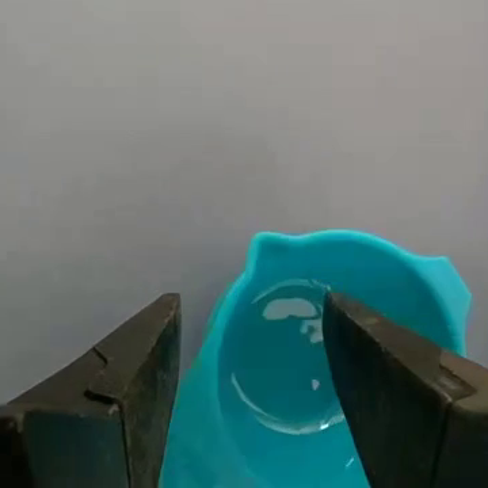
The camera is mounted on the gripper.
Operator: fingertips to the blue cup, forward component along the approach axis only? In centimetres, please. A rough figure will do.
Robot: 1 centimeter
